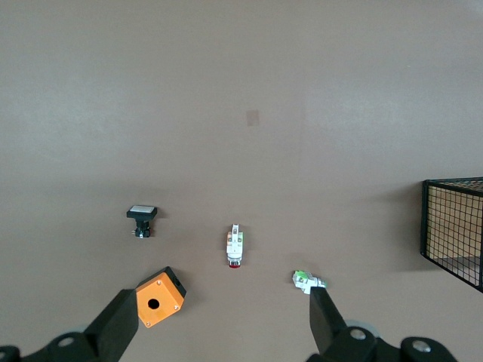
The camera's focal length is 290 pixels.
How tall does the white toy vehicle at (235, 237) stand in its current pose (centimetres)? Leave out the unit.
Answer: 3.6
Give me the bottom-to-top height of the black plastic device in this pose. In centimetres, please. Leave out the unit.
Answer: 3.3
